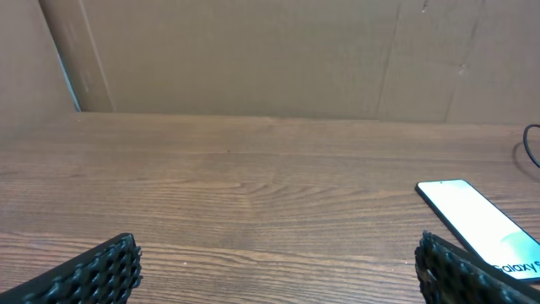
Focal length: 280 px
teleop check: sideways distance from claw to the phone seen at 486,231?
A. left by 10 inches
B. right by 10 inches
B
What's the distance from my viewpoint to the phone seen at 486,231?
A. 18 inches
B. 12 inches
B
